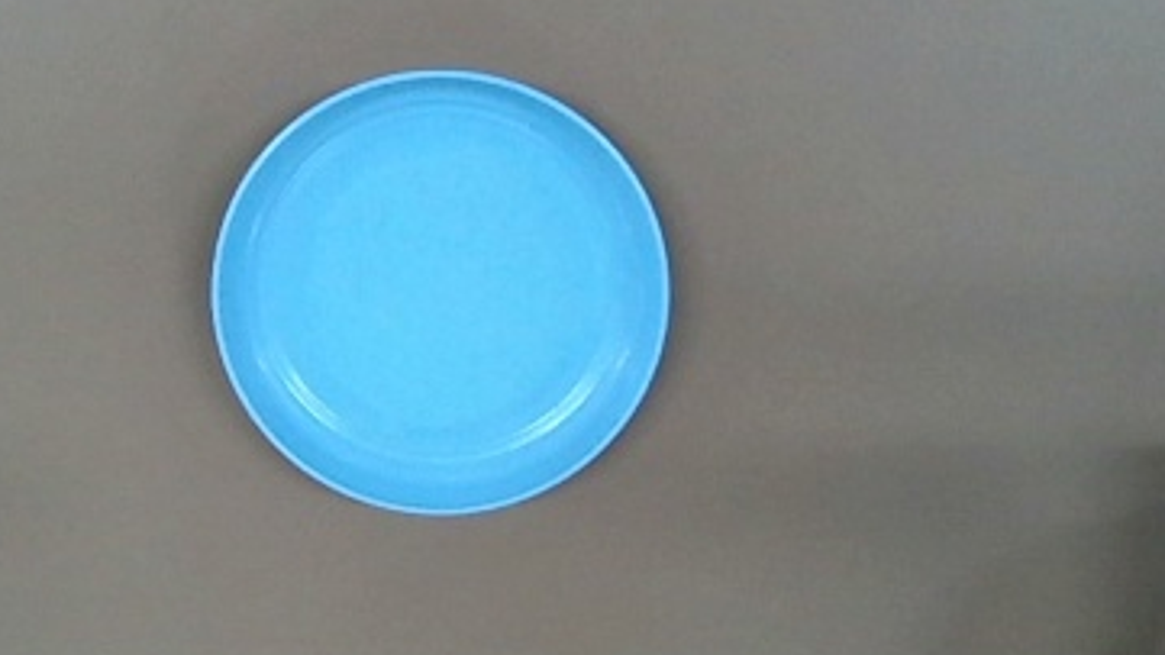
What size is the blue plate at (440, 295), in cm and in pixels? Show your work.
Physical span ≈ 20.3 cm
Edge pixels: (211, 293), (672, 293)
Span in the image = 672 - 211 = 461 px
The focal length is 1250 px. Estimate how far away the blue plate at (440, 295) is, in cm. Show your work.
Depth = focal length * physical span / span in the image = 1250 * 20.3 / 461 = 55.0 cm
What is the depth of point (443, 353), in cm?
56.8
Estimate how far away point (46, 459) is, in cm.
59.4
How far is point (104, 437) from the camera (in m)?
0.590
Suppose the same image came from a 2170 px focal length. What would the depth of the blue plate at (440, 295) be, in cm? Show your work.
Depth = focal length * physical span / span in the image = 2170 * 20.3 / 461 = 95.6 cm
